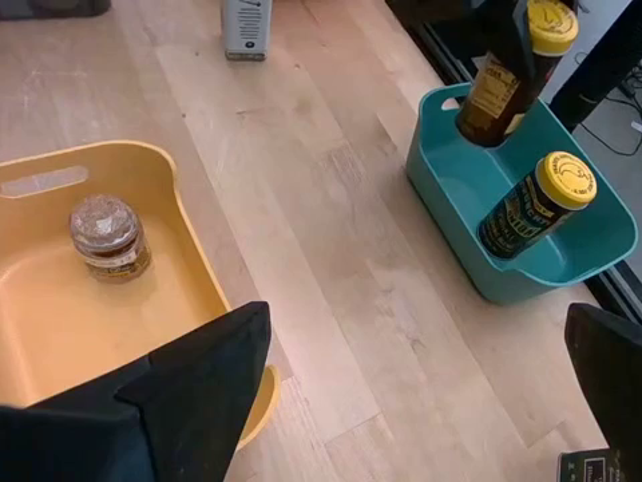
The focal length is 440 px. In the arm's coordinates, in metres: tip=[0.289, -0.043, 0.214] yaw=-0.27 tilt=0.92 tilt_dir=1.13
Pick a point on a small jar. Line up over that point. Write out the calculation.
Small jar: at (109, 236)
Going straight down, the gripper lands at: (320, 436)
Offset right in the picture: about -0.144 m
Offset up in the picture: about 0.098 m
Picture right, in the arm's axes = (cos(yaw), sin(yaw)) = (cos(-0.27), sin(-0.27)) = (0.964, -0.267)
Picture up, in the arm's axes = (-sin(yaw), cos(yaw)) = (0.267, 0.964)
Move = offset right * picture right + offset up * picture up = -0.144 * (0.964, -0.267) + 0.098 * (0.267, 0.964) = (-0.113, 0.133) m
Goal = tip + move = (0.289, -0.043) + (-0.113, 0.133) = (0.176, 0.090) m
Length of the move = sqrt((-0.113)^2 + 0.133^2) = 0.175 m
Lined up before moving (within 0.02 m)? 0.175 >= 0.02, so no
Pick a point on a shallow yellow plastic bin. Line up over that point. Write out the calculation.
Shallow yellow plastic bin: at (48, 327)
Going straight down, the gripper lands at: (320, 436)
Offset right in the picture: about -0.184 m
Offset up in the picture: about 0.056 m
Picture right, in the arm's axes = (cos(yaw), sin(yaw)) = (cos(-0.27), sin(-0.27)) = (0.964, -0.267)
Picture up, in the arm's axes = (-sin(yaw), cos(yaw)) = (0.267, 0.964)
Move = offset right * picture right + offset up * picture up = -0.184 * (0.964, -0.267) + 0.056 * (0.267, 0.964) = (-0.162, 0.103) m
Goal = tip + move = (0.289, -0.043) + (-0.162, 0.103) = (0.127, 0.060) m
Length of the move = sqrt((-0.162)^2 + 0.103^2) = 0.192 m
Lined up before moving (within 0.02 m)? 0.192 >= 0.02, so no
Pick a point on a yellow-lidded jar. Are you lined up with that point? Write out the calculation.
Yellow-lidded jar: at (557, 189)
Going straight down, the gripper lands at: (320, 436)
Offset right in the picture: about 0.156 m
Offset up in the picture: about 0.164 m
Picture right, in the arm's axes = (cos(yaw), sin(yaw)) = (cos(-0.27), sin(-0.27)) = (0.964, -0.267)
Picture up, in the arm's axes = (-sin(yaw), cos(yaw)) = (0.267, 0.964)
Move = offset right * picture right + offset up * picture up = 0.156 * (0.964, -0.267) + 0.164 * (0.267, 0.964) = (0.194, 0.116) m
Goal = tip + move = (0.289, -0.043) + (0.194, 0.116) = (0.483, 0.073) m
Length of the move = sqrt(0.194^2 + 0.116^2) = 0.226 m
Lined up (within 0.02 m)? 0.226 >= 0.02, so no
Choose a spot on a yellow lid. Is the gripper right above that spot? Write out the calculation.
Yellow lid: at (554, 27)
Going straight down, the gripper lands at: (320, 436)
Offset right in the picture: about 0.116 m
Offset up in the picture: about 0.226 m
Picture right, in the arm's axes = (cos(yaw), sin(yaw)) = (cos(-0.27), sin(-0.27)) = (0.964, -0.267)
Picture up, in the arm's axes = (-sin(yaw), cos(yaw)) = (0.267, 0.964)
Move = offset right * picture right + offset up * picture up = 0.116 * (0.964, -0.267) + 0.226 * (0.267, 0.964) = (0.172, 0.187) m
Goal = tip + move = (0.289, -0.043) + (0.172, 0.187) = (0.461, 0.144) m
Length of the move = sqrt(0.172^2 + 0.187^2) = 0.254 m
Lined up (within 0.02 m)? 0.254 >= 0.02, so no
